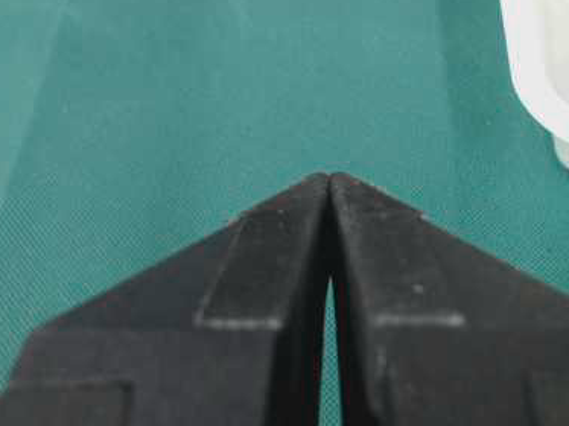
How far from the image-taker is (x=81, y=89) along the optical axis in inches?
13.69

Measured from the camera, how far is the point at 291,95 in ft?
1.112

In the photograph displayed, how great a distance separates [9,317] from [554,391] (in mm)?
227

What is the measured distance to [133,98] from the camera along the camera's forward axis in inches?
13.47

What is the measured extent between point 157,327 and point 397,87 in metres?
0.251

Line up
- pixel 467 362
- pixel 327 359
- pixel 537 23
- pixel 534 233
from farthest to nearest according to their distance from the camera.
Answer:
pixel 537 23 → pixel 534 233 → pixel 327 359 → pixel 467 362

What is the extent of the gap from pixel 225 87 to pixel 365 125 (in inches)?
2.04

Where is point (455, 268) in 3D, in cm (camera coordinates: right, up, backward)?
(2.0, -0.6, -11.4)

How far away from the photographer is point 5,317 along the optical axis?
288 mm

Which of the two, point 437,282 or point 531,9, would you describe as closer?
point 437,282

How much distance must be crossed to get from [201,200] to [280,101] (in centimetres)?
5.0

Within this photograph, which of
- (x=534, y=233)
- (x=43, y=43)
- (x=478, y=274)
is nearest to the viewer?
(x=478, y=274)

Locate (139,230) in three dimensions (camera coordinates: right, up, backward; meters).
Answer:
(-0.044, -0.005, -0.304)

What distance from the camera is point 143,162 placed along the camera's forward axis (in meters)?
0.322

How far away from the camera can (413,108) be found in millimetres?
331

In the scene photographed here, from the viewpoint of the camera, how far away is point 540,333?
0.096 m

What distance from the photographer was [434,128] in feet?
1.067

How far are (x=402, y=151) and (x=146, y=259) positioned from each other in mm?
88

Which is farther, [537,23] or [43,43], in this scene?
[43,43]

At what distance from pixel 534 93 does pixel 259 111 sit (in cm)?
9.4

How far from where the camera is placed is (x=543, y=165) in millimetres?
312

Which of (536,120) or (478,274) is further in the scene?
(536,120)

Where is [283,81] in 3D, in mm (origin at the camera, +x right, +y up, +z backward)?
(0, 46, -344)
